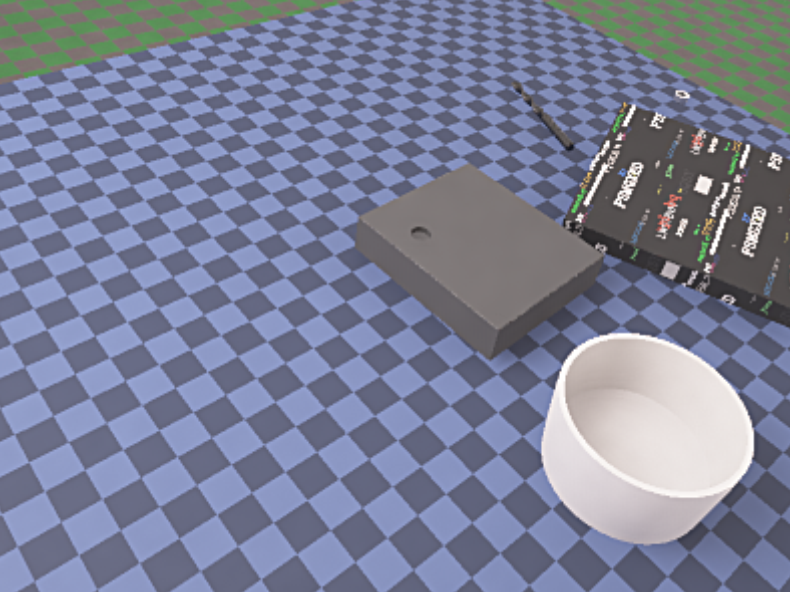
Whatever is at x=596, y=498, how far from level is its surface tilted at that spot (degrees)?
86°

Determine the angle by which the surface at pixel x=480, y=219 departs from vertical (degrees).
90°

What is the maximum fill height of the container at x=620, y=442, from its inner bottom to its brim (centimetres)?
3.1 centimetres

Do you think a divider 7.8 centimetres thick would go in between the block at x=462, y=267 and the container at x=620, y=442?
nope

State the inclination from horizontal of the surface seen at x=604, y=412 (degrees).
0°

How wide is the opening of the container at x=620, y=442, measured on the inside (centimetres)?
7.0 centimetres

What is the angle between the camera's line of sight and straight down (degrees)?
45°

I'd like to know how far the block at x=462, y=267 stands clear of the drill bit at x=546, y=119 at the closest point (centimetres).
8.7 centimetres

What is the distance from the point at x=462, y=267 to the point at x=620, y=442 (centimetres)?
10.5 centimetres

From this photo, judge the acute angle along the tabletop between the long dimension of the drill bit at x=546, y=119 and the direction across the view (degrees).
70°

